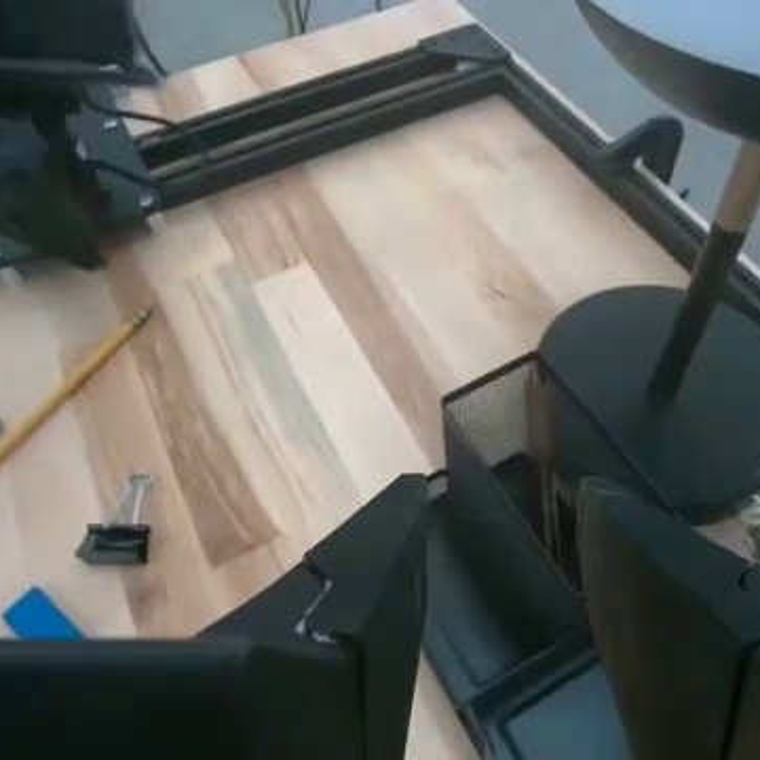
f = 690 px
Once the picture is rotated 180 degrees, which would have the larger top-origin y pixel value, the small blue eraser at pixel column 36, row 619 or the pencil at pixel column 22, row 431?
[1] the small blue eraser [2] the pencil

2

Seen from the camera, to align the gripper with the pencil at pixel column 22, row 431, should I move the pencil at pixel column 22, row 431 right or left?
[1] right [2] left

1

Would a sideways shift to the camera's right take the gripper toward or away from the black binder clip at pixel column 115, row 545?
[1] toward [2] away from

2

